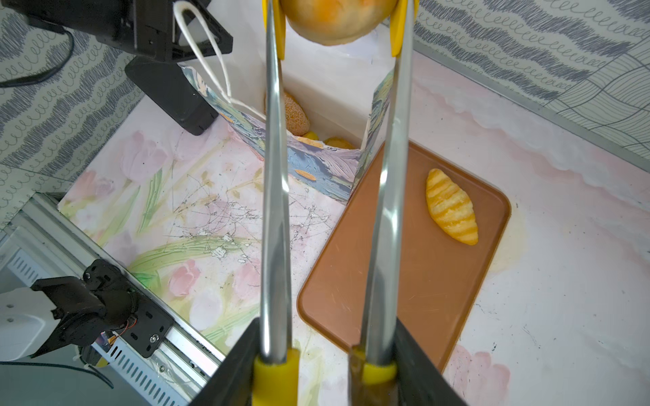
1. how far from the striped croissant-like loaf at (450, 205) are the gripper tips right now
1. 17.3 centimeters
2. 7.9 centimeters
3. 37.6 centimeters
3. 37.6 centimeters
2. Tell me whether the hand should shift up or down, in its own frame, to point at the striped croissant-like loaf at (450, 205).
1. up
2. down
2. down
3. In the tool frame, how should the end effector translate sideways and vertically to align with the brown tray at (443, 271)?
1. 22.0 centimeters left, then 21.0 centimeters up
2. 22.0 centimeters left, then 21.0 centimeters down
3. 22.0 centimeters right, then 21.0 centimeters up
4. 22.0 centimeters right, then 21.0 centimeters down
4. 22.0 centimeters right, then 21.0 centimeters down
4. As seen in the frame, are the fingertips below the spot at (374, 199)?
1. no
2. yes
2. yes
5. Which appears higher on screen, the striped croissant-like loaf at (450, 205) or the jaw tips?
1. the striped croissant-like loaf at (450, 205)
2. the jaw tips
1. the striped croissant-like loaf at (450, 205)
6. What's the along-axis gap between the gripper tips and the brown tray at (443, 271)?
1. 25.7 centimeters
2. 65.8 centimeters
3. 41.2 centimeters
1. 25.7 centimeters
